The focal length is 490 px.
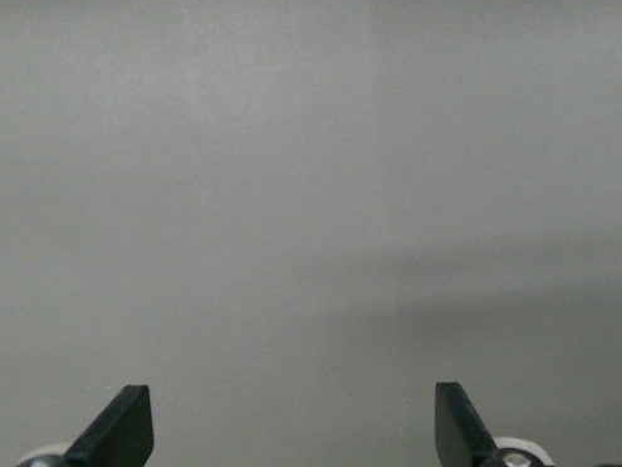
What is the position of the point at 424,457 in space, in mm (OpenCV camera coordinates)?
(153, 302, 652)

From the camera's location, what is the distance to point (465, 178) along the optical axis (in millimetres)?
579

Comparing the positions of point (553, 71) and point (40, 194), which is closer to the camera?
point (553, 71)

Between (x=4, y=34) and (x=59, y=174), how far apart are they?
16.7 centimetres

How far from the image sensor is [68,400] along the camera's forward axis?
0.65 metres

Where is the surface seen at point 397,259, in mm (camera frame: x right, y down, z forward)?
(107, 32, 601)

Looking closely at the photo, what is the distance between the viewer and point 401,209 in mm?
589

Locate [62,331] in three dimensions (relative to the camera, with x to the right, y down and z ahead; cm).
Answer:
(-32.0, 12.6, 63.3)

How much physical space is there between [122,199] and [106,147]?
0.06 m

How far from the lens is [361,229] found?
59.5 cm

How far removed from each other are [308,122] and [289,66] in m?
0.07

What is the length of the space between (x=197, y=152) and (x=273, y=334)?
24.4cm

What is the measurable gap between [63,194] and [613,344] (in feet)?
2.35

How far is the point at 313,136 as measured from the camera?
0.58 meters

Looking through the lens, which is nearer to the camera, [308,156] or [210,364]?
[308,156]

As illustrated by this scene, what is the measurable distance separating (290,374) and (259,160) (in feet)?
0.91

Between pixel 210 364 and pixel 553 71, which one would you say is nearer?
pixel 553 71

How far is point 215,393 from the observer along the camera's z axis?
25.34 inches

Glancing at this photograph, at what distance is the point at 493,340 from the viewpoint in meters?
0.62

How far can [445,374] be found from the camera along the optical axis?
628 mm

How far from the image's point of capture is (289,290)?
2.011 ft
